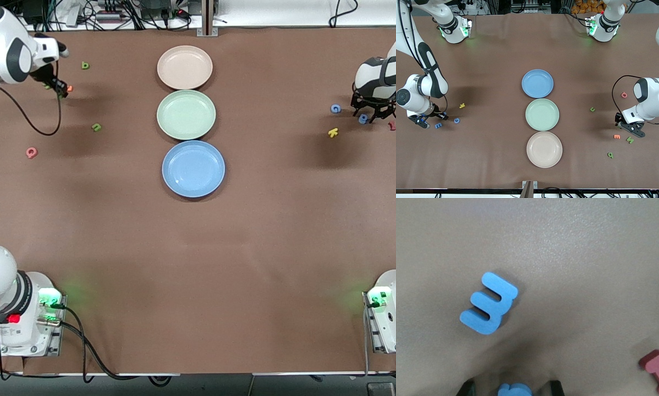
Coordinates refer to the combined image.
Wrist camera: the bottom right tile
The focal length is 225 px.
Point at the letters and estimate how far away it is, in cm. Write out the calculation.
Position in the image: (488, 303)
Edges: (474, 330), (504, 279)
Size in pixels = sqrt((504 - 474)^2 + (330 - 279)^2) = 59 px
Actual size: about 3.6 cm
Depth = focal length * actual size / size in pixels = 225 * 3.6 / 59 = 13.7 cm
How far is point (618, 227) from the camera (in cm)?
13.8
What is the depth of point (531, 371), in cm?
15.2
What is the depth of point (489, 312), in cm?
13.8
